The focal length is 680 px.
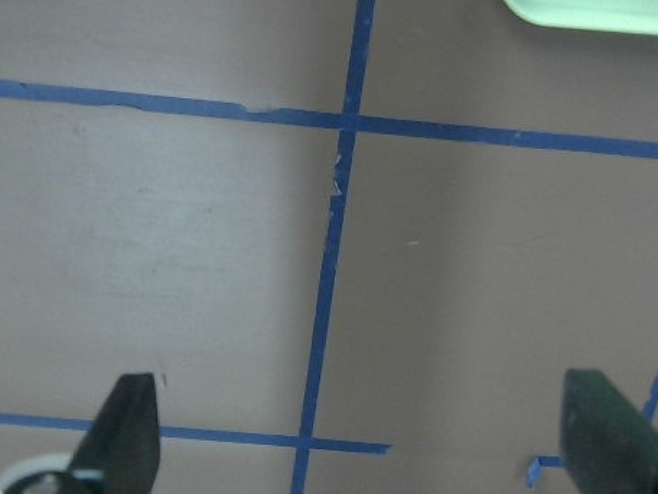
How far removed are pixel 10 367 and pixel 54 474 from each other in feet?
1.286

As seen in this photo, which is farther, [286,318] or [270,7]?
[286,318]

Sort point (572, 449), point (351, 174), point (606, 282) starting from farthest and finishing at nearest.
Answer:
point (606, 282)
point (351, 174)
point (572, 449)

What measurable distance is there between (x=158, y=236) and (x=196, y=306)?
55 millimetres

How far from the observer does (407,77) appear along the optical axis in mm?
385

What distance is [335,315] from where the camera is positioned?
44.7cm

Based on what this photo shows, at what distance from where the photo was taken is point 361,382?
47.0 cm

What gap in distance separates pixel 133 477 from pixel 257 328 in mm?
323

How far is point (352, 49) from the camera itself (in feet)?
1.239

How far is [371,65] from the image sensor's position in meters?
0.381

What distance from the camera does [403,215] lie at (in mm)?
420

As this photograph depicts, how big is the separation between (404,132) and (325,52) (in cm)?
6.6

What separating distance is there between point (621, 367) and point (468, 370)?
0.105 meters

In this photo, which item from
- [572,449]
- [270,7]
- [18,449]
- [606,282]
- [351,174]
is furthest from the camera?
[18,449]

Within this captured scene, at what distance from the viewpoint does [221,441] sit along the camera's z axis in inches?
19.15

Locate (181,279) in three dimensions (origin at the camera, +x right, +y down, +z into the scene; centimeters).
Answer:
(-9.5, 2.1, 43.1)

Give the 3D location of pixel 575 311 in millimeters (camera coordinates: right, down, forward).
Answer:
(162, 42, 453)

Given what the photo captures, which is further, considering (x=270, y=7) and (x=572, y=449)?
(x=270, y=7)

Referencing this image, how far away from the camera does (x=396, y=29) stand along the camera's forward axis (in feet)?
1.227

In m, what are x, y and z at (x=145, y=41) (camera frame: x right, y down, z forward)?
(-0.103, -0.115, 0.371)

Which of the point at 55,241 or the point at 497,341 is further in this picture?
the point at 497,341

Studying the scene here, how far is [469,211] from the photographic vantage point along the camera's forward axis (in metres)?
0.421
